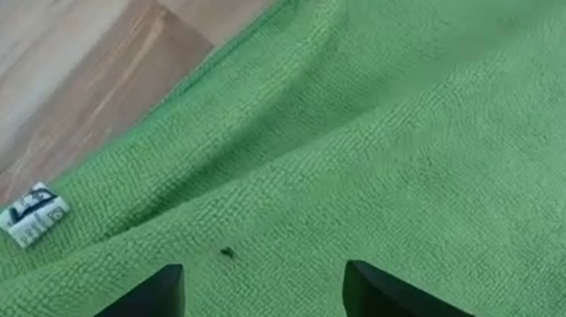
To grasp the small white tag at (40, 208), the gripper must open about 1.9 centimetres.
The green towel at (417, 131) is at a depth of 18.1 centimetres.
The straight-line distance between the small white tag at (40, 208) and the green towel at (417, 131) is 14.6 centimetres.
The small white tag at (40, 208) has a depth from the camera of 15.2 centimetres.
